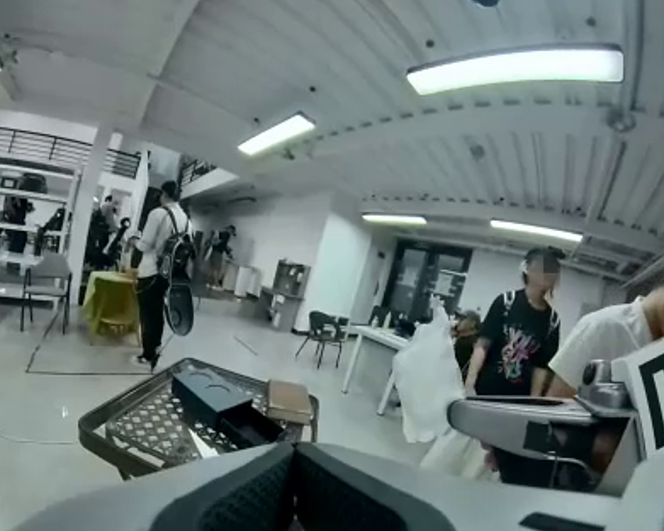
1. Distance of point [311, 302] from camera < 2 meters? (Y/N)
N
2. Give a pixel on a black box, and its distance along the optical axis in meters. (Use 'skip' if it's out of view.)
[209, 396], 0.6 meters
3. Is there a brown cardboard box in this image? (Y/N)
Y
